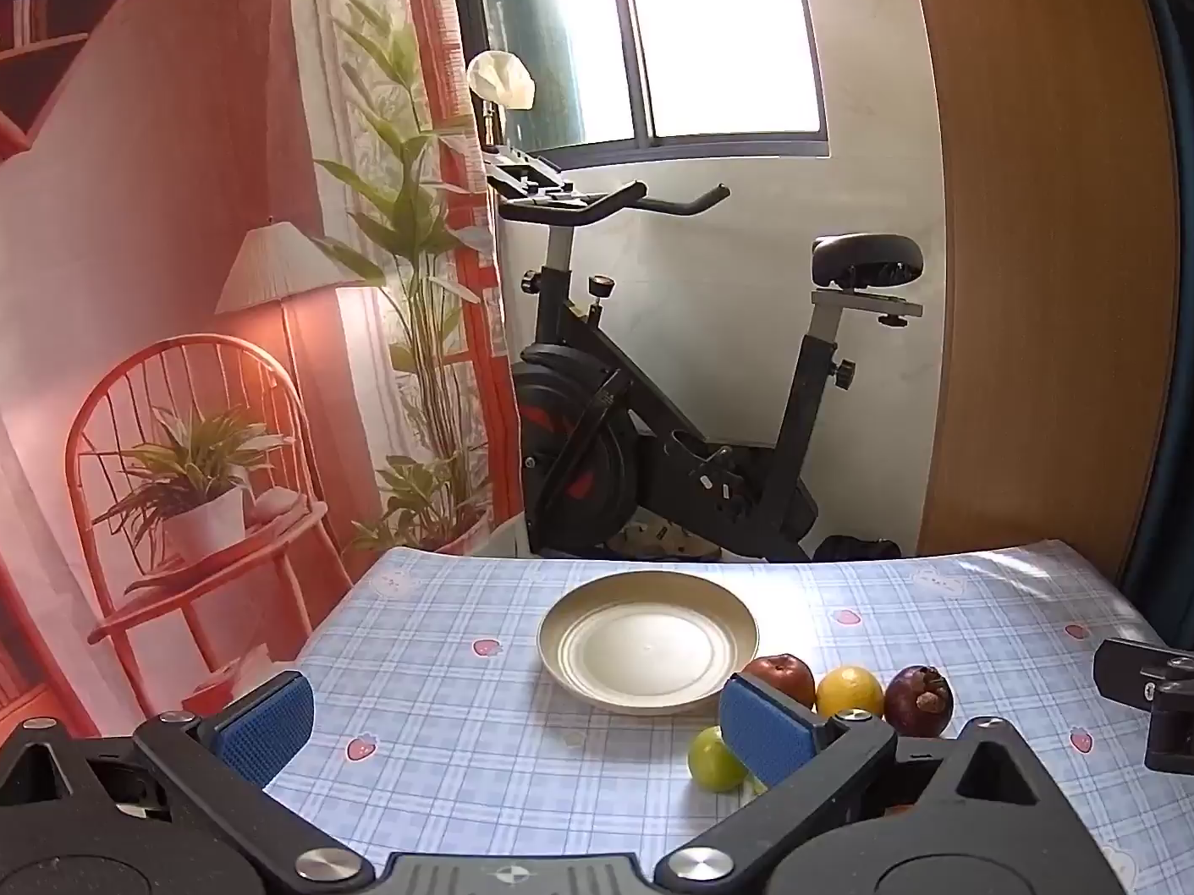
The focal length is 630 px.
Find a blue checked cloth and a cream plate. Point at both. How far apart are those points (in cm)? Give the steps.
Blue checked cloth: pixel (426, 667), depth ≈ 57.6 cm
Cream plate: pixel (646, 640), depth ≈ 56.2 cm
Difference across the image ≈ 20.5 cm
Depth difference = 57.6 - 56.2 = 1.4 cm
Straight-line distance = sqrt(difference across the image^2 + depth difference^2) = sqrt(20.5^2 + 1.4^2) = 20.5 cm
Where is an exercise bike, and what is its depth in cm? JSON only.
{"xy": [580, 392], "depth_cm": 135.4}
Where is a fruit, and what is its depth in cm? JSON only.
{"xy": [919, 701], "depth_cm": 37.6}
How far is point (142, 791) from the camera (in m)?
0.08
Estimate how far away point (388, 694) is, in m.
0.55
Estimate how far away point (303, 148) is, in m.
0.84
